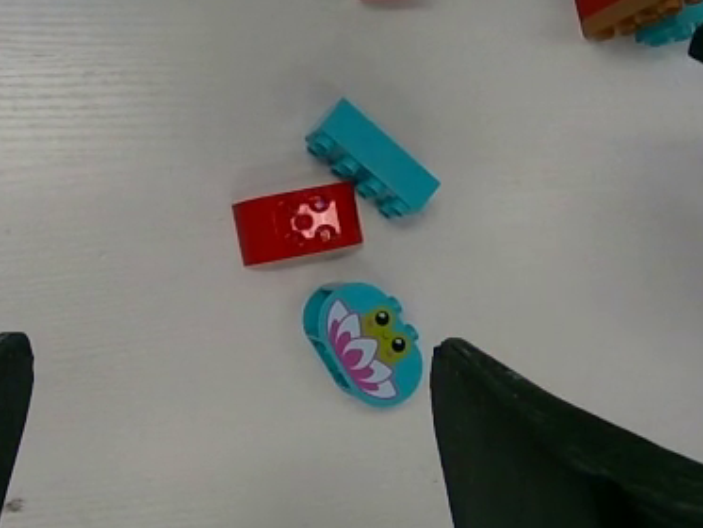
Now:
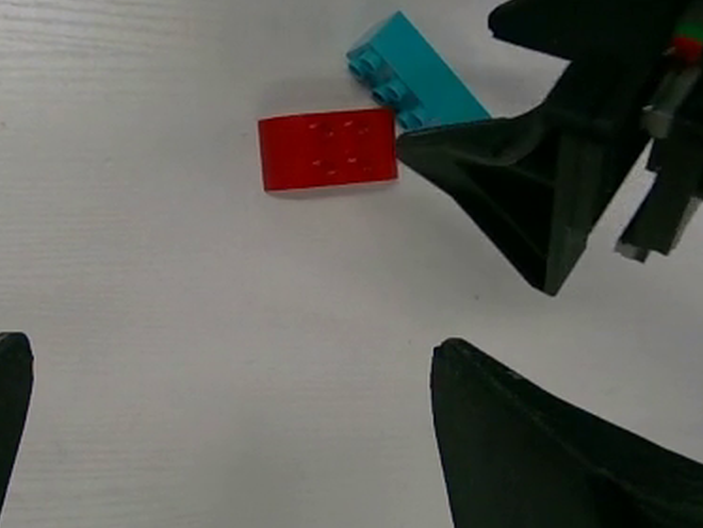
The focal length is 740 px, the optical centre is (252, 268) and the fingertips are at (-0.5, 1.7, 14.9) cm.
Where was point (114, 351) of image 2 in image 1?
[122, 424]
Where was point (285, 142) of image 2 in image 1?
[258, 221]
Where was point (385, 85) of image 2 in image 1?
[340, 163]
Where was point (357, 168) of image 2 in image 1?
[324, 237]
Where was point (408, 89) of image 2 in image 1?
[360, 165]
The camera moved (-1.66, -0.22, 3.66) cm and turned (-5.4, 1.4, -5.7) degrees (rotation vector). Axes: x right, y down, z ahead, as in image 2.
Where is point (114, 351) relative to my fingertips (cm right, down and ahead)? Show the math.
Match in image 1: (122, 424)
Lens distortion: small
With the camera's turn undone = (122, 424) rotated by (5.4, -1.4, 5.7) degrees = (94, 339)
Parallax in x = 94 - 114 = -20 px
Pixels from centre = 94 - 252 = -158 px
Depth = (focal length × move right - pixels from centre × move ahead) / parallax = (740 × (-1.66) - (-158) × 3.66) / (-20) = (-1228.4 - (-578.28)) / (-20) = -650.12 / (-20) = 32.5 cm
Right of the camera = (x - centre x) × depth / focal length = (114 - 252) × 32.5 / 740 = -6.1 cm
Down from the camera = (y - centre y) × depth / focal length = (351 - 268) × 32.5 / 740 = 3.6 cm
Offset = (right, down, depth) - fingertips = (-6.1, 3.6, 32.5) - (-0.5, 1.7, 14.9) = (-5.6, 1.9, 17.6) cm
Between the fingers? no
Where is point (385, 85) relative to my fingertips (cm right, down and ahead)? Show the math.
Match in image 1: (340, 163)
Lens distortion: small
With the camera's turn undone = (340, 163) rotated by (5.4, -1.4, 5.7) degrees = (337, 100)
Parallax in x = 337 - 385 = -48 px
Pixels from centre = 337 - 252 = 85 px
Depth = (focal length × move right - pixels from centre × move ahead) / parallax = (740 × (-1.66) - 85 × 3.66) / (-48) = (-1228.4 - 311.1) / (-48) = -1539.5 / (-48) = 32.1 cm
Right of the camera = (x - centre x) × depth / focal length = (385 - 252) × 32.1 / 740 = 5.8 cm
Down from the camera = (y - centre y) × depth / focal length = (85 - 268) × 32.1 / 740 = -7.9 cm
Offset = (right, down, depth) - fingertips = (5.8, -7.9, 32.1) - (-0.5, 1.7, 14.9) = (6.3, -9.6, 17.2) cm
Between the fingers? no
